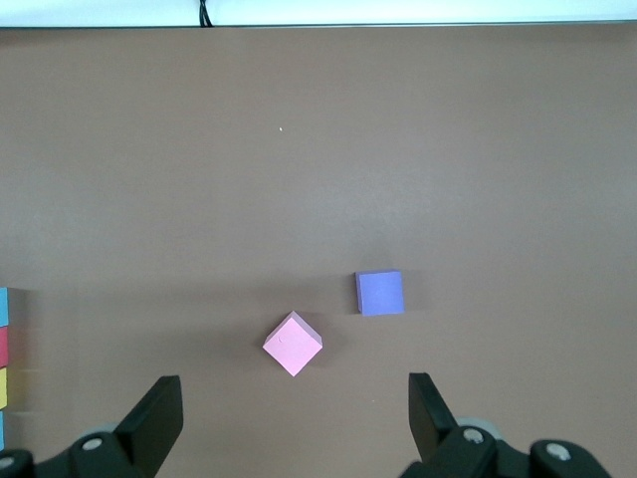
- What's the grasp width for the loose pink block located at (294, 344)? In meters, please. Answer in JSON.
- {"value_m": 0.067}
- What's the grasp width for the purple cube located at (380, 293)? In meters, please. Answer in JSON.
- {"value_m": 0.066}
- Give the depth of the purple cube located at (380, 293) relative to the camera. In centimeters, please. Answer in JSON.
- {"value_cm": 54.5}
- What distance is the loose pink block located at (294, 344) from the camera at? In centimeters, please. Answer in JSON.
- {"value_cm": 54.6}
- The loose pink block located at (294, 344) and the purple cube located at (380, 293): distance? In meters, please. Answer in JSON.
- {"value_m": 0.142}
